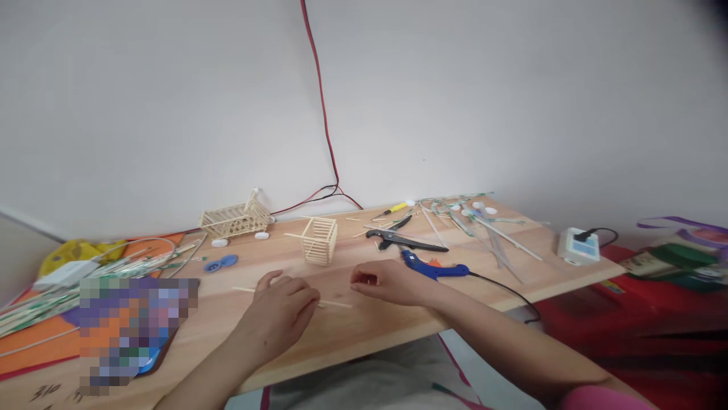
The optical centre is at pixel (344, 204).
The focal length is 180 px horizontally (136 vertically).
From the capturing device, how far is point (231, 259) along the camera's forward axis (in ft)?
1.34

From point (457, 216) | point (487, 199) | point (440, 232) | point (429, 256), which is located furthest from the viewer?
point (487, 199)

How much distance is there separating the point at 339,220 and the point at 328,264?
0.18 metres

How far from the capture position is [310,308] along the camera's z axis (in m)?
0.26

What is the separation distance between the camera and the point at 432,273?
0.36 m

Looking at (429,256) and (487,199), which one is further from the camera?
(487,199)

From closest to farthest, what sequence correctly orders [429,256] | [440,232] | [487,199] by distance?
1. [429,256]
2. [440,232]
3. [487,199]

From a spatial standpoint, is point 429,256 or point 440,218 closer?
point 429,256

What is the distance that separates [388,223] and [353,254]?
6.17 inches

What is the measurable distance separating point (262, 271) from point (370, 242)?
0.26 m

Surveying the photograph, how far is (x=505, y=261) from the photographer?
1.337ft

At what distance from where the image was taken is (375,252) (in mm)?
429

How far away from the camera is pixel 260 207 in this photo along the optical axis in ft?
1.49

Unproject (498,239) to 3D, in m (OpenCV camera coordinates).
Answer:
(0.395, 0.119, 0.464)

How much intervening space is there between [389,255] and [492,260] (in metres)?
0.23

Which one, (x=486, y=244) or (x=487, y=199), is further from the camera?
(x=487, y=199)

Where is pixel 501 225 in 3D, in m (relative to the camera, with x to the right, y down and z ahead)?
(0.444, 0.078, 0.513)

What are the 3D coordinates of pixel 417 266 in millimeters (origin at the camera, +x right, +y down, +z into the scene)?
(149, 168, 372)

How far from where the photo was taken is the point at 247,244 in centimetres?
45.5

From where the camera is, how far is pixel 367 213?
21.70 inches

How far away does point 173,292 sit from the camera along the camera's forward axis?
32.5 centimetres

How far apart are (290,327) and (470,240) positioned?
46.5 cm

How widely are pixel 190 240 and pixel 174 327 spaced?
0.25m
